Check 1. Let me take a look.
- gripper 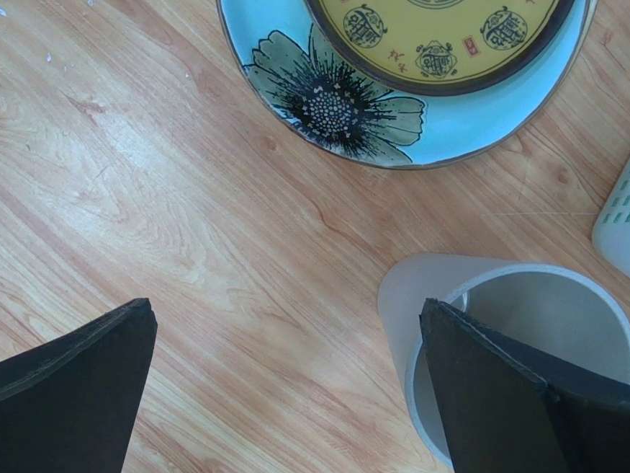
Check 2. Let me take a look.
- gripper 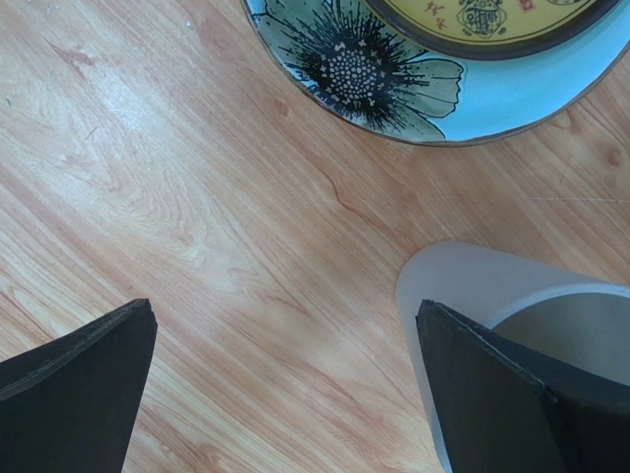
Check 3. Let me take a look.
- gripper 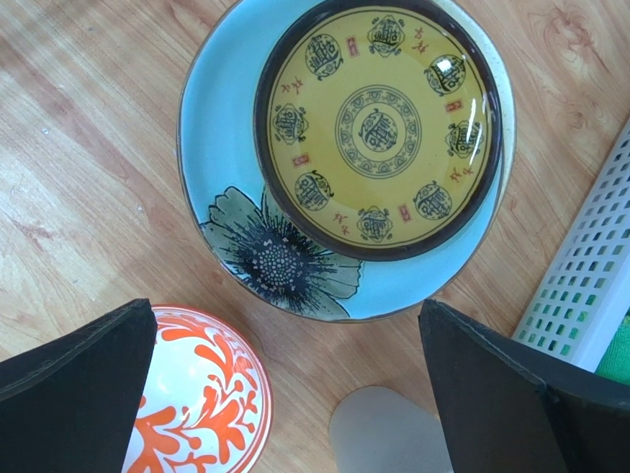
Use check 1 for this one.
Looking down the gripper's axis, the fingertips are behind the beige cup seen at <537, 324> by 3.3 centimeters.
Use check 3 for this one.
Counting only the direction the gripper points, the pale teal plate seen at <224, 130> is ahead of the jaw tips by 13.4 centimeters.
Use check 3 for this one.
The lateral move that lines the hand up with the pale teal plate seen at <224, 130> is 3.5 centimeters to the left.
